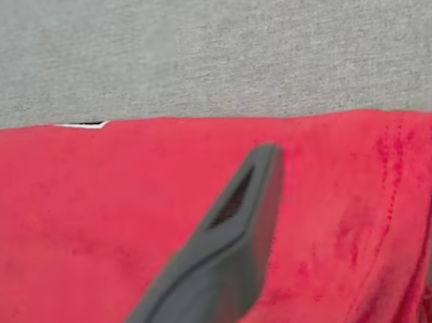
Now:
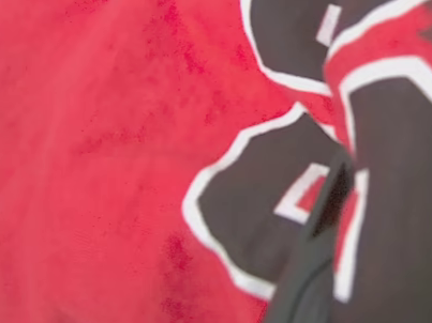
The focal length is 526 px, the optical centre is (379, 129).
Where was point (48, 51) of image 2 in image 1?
hidden
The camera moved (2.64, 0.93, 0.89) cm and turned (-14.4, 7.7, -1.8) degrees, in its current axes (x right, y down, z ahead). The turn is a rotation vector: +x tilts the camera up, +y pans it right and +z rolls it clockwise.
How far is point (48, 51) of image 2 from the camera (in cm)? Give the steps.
Same point in image 1: hidden, so can't triangulate
Estimated depth ≈ 14.7 cm
